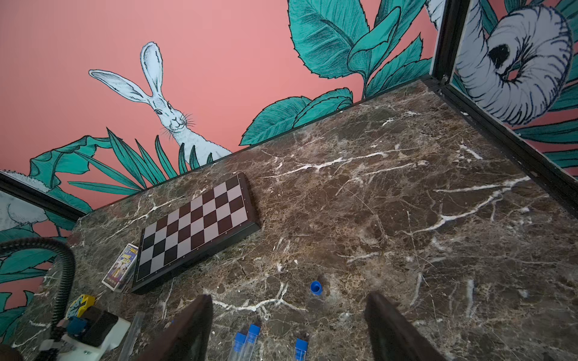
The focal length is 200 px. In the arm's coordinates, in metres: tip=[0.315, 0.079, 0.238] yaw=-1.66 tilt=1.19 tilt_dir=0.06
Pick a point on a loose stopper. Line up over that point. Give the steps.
Loose stopper: pixel (317, 288)
Spot straight below the gripper: (350, 344)
Offset right in the image ≈ -0.036 m
Offset up in the image ≈ 0.063 m
Image right, in the arm's axes = (cos(yaw), sin(yaw)) = (cos(-1.66), sin(-1.66)) = (-0.089, -0.996)
Image up, in the arm's axes = (-sin(yaw), cos(yaw)) = (0.996, -0.089)
Move = offset right × image right + offset up × image up = -0.036 × (-0.089, -0.996) + 0.063 × (0.996, -0.089) = (0.066, 0.030) m
New position = tip + move = (0.315, 0.079) + (0.066, 0.030) = (0.381, 0.109) m
Distance to move = √(0.066² + 0.030²) = 0.072 m
Already lined up (within 0.02 m)? 0.072 ≥ 0.02, so no
